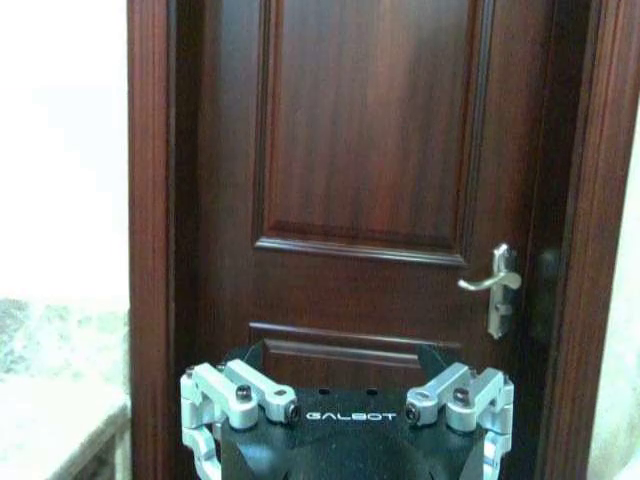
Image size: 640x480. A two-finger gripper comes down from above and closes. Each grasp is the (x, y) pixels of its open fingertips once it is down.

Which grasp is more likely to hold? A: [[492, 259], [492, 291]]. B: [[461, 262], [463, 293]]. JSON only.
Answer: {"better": "A", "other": "off_balance"}

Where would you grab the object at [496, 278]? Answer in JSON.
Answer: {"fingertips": [[474, 264], [496, 292]]}

